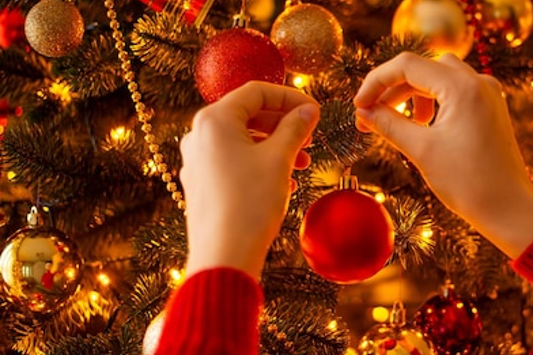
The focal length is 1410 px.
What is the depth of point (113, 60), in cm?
117.0
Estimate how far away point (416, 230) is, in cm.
115.7
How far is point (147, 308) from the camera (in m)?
1.12
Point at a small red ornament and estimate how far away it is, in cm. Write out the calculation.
Pixel: (347, 234)
Edge pixels: (344, 283), (350, 176)
Span in pixels = √((350 − 344)² + (283 − 176)²) = 107 px
Real span ≈ 7.6 cm
Depth = focal length × real span ÷ span in pixels = 1410 × 7.6 ÷ 107 = 100.1 cm
